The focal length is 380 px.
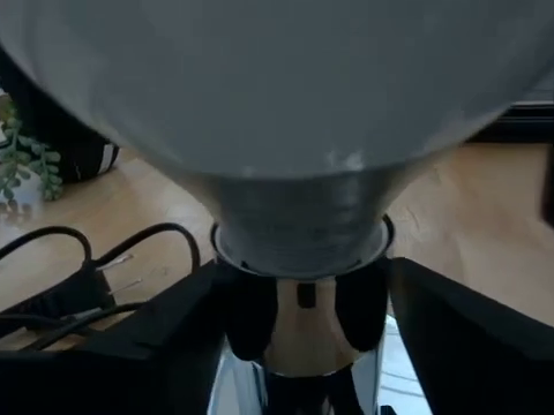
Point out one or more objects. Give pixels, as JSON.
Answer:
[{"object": "lightbulb", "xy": [287, 104]}]

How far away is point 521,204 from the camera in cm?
25.1

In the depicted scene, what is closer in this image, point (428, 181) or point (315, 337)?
point (315, 337)

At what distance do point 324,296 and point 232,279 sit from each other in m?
0.02

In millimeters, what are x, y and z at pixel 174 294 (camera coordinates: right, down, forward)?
(-21, 18, 75)

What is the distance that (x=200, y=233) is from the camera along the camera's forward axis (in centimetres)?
25.1

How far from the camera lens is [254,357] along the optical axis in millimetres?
86

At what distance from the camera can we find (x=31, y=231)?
0.907 feet

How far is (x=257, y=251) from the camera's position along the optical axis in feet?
0.24

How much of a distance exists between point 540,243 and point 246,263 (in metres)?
0.20

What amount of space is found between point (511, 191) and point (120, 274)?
0.27 metres

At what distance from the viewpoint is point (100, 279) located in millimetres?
194

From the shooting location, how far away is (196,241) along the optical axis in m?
0.24

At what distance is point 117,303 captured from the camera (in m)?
0.19

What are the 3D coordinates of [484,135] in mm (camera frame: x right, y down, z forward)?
(205, -72, 368)

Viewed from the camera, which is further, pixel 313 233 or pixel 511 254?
pixel 511 254

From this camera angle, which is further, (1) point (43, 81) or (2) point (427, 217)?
(2) point (427, 217)

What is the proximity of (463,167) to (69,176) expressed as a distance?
35.3 cm
